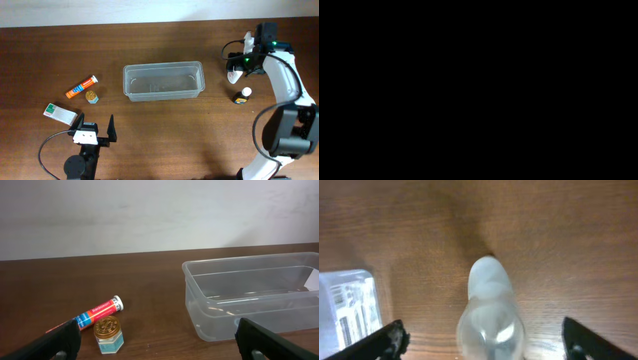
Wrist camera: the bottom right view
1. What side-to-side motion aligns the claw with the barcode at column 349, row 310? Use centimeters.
left 13.2 cm
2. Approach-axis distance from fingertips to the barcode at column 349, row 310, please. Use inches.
about 2.4 in
